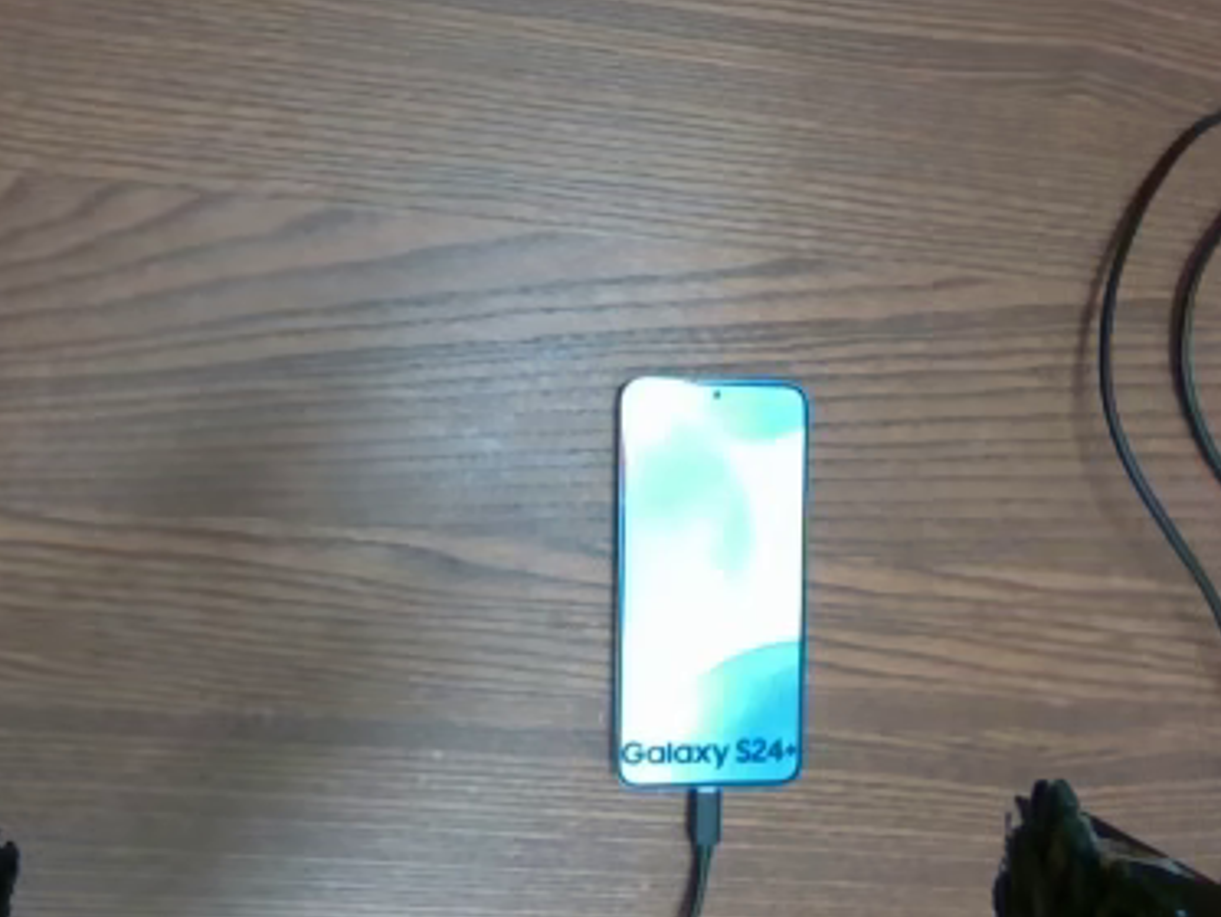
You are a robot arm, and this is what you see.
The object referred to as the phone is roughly one hundred fifty-seven millimetres long.
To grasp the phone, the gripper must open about seventy-three millimetres.
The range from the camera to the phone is four hundred fifteen millimetres.
